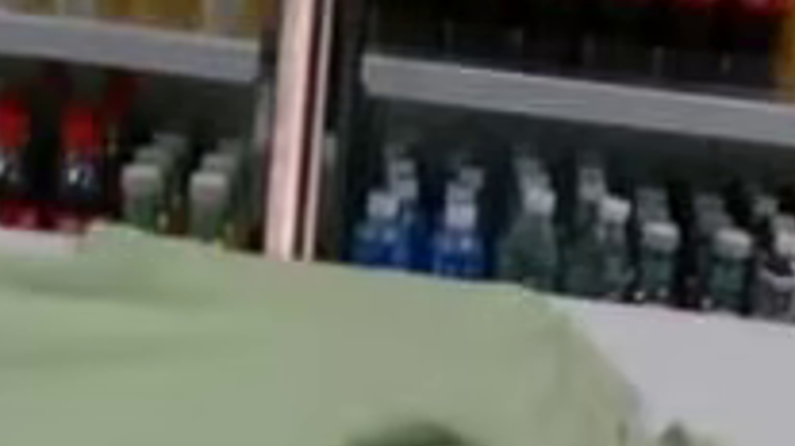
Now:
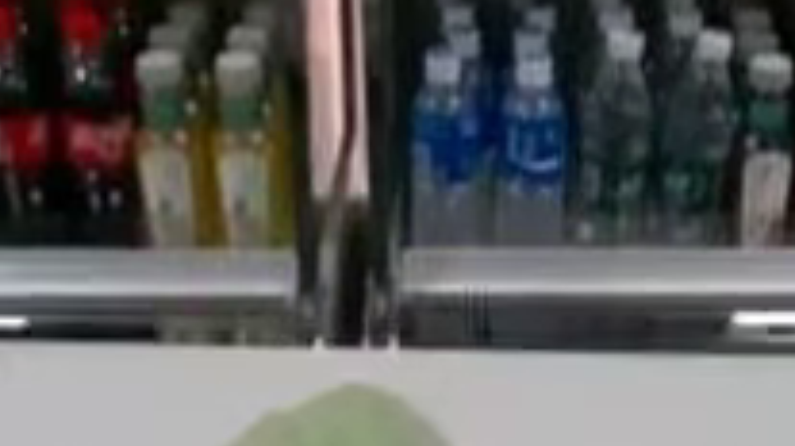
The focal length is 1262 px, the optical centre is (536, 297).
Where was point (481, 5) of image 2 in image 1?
[422, 161]
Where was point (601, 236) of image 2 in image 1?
hidden
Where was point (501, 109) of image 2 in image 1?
[429, 243]
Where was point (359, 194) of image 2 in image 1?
hidden
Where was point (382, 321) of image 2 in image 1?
hidden
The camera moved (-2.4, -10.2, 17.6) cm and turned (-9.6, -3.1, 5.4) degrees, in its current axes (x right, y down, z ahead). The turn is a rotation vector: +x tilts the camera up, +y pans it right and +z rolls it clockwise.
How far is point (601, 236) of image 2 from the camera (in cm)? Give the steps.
Same point in image 1: hidden, so can't triangulate
Estimated depth ≈ 120.5 cm
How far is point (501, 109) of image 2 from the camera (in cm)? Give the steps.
Same point in image 1: (429, 243)
Lens distortion: small
With the camera's turn undone = (429, 243) rotated by (9.6, 3.1, -5.4) degrees = (481, 36)
Shift in y = 36 - 109 = -73 px
Pixels from centre = 36 - 297 = -261 px
Depth = (focal length · move down - pixels from centre · move ahead) / shift = (1262 · (-10.2) - (-261) · 17.6) / (-73) = (-12872.4 - (-4593.6)) / (-73) = -8278.8 / (-73) = 113.4 cm
